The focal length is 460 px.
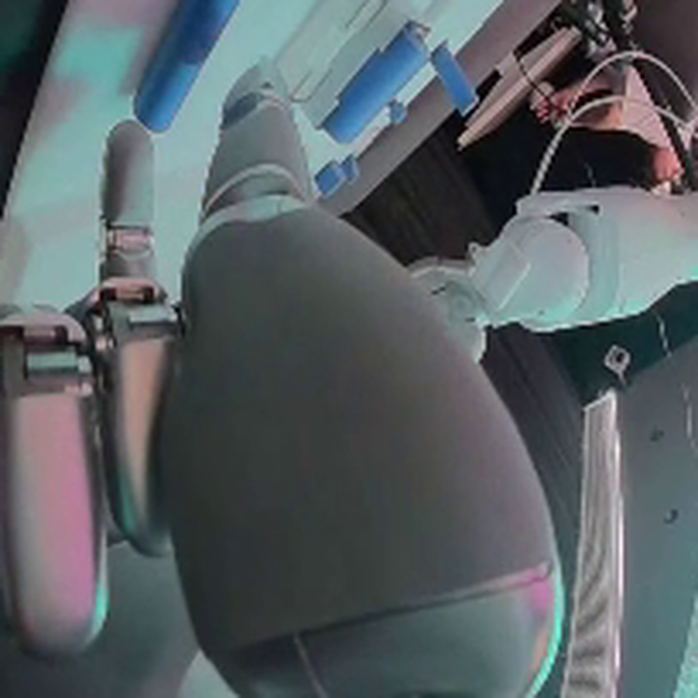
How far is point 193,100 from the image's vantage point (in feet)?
0.51

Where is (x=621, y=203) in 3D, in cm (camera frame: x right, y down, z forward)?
(29.8, -11.0, 45.7)

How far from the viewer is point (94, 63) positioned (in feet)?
0.33

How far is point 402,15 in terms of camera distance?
182mm

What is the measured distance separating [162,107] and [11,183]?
0.06 m

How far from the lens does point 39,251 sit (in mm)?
155

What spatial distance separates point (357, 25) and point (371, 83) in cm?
3.6

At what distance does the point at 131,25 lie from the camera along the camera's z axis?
0.328 ft

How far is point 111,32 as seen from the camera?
9.5 cm

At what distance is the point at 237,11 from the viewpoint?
0.13 meters

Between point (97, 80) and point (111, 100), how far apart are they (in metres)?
0.01

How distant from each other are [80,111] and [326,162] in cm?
25.5

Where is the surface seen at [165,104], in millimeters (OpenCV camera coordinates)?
(-51, -57, 117)

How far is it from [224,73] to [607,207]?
44.1cm

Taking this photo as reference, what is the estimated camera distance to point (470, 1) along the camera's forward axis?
29.5cm

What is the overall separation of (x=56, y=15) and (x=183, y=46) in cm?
3.4

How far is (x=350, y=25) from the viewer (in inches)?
6.59

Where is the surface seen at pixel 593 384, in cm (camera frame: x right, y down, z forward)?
(185.5, 25.9, 336.6)
